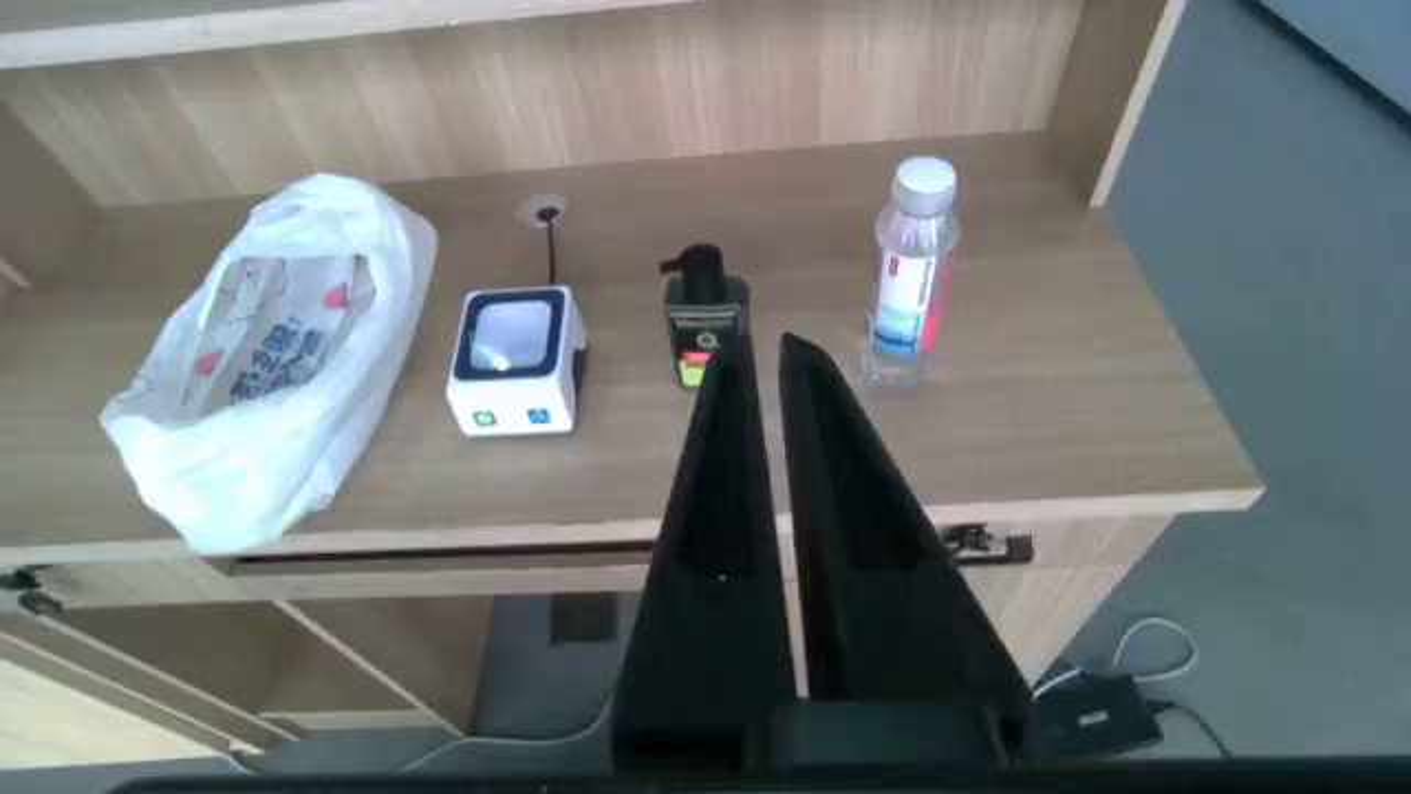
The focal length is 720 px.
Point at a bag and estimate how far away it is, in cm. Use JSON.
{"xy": [243, 417], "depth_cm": 51.4}
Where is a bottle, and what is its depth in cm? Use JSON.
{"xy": [918, 228], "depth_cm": 46.6}
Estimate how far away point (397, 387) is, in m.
0.647
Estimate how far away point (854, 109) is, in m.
0.783
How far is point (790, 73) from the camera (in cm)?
75.2
